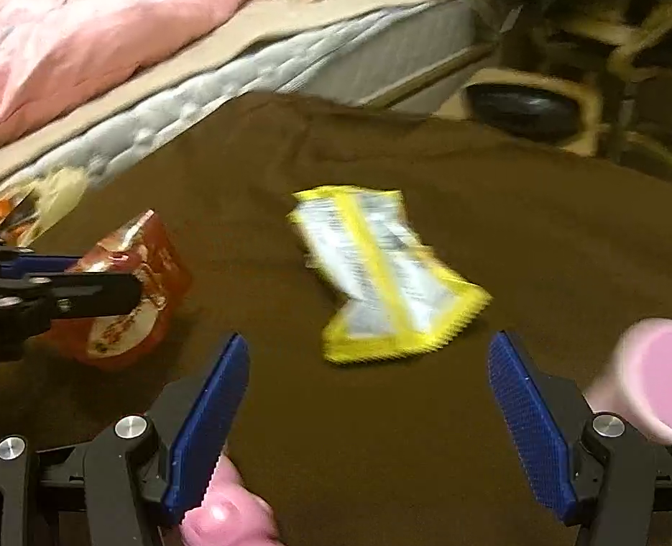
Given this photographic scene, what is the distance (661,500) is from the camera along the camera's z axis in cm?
6.0

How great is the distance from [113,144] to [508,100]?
711 millimetres

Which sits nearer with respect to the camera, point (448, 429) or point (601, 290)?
point (448, 429)

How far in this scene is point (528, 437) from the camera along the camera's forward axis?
0.279 feet

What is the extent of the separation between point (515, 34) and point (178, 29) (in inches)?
42.49

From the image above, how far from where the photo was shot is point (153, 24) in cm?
58.1

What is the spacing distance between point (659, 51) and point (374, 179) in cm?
87.8

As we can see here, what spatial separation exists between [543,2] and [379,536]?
1.044 metres

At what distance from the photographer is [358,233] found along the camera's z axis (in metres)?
0.237

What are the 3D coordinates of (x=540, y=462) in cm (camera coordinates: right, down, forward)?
(4.0, 3.9, 7.6)

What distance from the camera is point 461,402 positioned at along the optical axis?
0.184 meters

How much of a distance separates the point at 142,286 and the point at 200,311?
0.049m

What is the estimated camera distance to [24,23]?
503 millimetres

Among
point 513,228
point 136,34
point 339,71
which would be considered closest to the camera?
point 513,228

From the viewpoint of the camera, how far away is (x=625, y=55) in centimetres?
69.8

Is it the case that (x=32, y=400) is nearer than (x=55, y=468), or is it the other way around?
(x=55, y=468)

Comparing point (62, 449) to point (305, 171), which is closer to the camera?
point (62, 449)

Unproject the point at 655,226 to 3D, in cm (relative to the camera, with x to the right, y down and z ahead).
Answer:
(21.1, -2.6, 23.9)

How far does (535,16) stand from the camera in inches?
33.84

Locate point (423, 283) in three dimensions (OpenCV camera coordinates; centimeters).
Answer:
(4.3, 0.6, 21.7)

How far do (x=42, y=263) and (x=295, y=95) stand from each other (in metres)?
0.280

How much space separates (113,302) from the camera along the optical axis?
0.559ft

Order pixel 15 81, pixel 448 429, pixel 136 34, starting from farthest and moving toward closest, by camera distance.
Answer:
pixel 136 34 > pixel 15 81 > pixel 448 429
